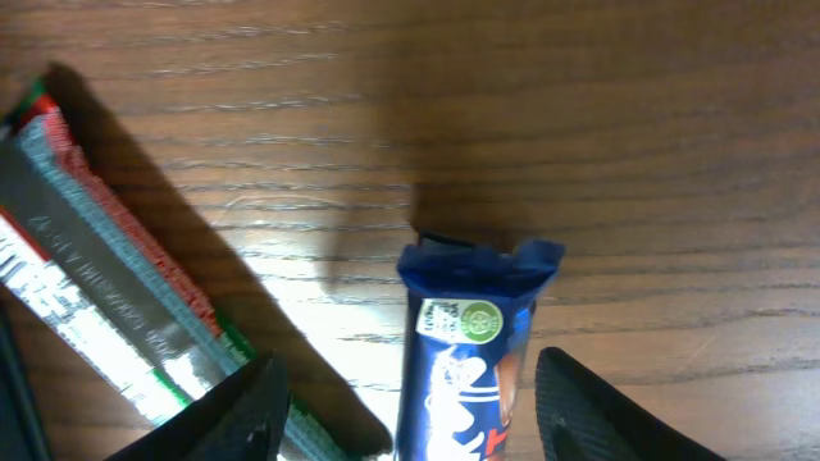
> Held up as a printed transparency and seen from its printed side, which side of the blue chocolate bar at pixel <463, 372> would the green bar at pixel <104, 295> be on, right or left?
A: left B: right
A
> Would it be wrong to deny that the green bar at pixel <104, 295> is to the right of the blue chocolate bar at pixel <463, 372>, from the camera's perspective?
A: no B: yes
A
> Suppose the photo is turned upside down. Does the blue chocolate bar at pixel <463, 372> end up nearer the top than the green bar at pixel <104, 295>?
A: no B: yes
B
